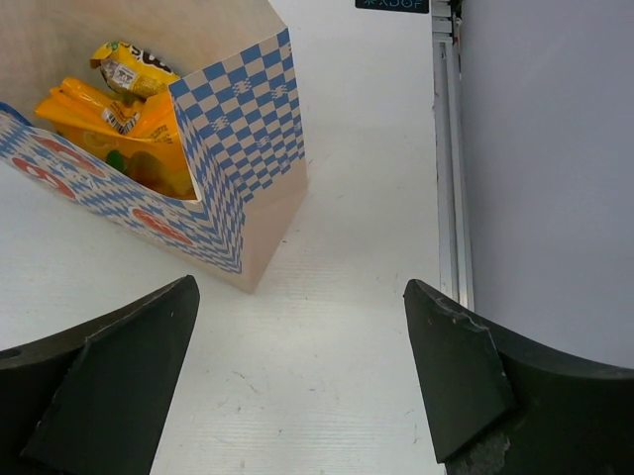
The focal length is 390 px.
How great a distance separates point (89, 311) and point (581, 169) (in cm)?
52.1

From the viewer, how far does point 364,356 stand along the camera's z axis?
448 millimetres

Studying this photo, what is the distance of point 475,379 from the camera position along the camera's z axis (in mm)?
85

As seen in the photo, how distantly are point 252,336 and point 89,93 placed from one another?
0.300 m

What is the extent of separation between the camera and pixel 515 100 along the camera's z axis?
0.425 metres

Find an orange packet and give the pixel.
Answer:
(99, 125)

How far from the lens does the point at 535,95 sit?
0.388m

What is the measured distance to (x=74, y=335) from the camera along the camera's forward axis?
3.44 inches

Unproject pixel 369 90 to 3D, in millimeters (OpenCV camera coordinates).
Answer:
(71, -211, 535)

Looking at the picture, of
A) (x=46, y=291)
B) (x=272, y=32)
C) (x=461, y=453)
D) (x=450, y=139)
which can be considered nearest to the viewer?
(x=461, y=453)

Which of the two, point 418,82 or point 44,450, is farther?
point 418,82

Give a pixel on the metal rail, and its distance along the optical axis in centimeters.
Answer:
(451, 148), 53.1 centimeters

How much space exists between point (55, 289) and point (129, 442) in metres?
0.443

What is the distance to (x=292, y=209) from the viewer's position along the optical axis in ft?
1.592

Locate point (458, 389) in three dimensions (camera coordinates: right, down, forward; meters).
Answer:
(0.035, 0.036, 0.096)

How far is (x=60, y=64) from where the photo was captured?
15.58 inches

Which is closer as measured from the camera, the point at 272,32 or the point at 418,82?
the point at 272,32

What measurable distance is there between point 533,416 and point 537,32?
1.480ft

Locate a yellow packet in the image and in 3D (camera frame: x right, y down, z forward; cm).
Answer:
(134, 67), at (-17.5, -16.8, 36.7)

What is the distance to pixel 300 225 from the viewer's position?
0.483 m
